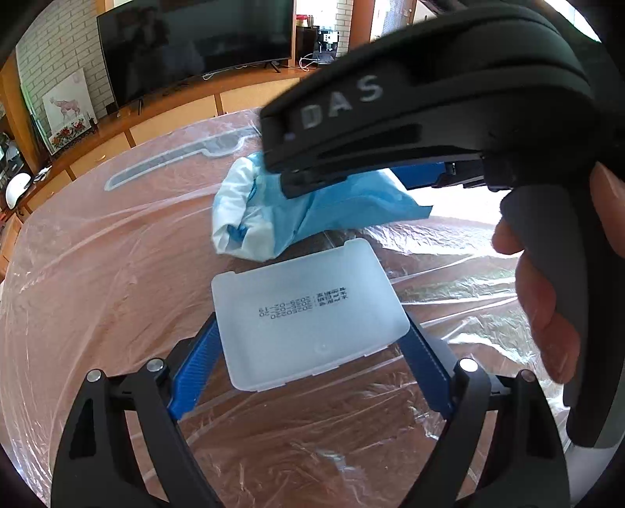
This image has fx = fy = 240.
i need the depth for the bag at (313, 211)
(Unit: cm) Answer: 10.7 centimetres.
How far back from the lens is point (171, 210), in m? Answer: 0.156 metres.
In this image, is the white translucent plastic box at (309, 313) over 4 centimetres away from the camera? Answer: Yes.
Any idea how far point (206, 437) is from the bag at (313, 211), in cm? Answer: 12.2 centimetres.
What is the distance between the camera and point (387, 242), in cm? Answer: 15.0 centimetres.
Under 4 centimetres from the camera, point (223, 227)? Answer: No.
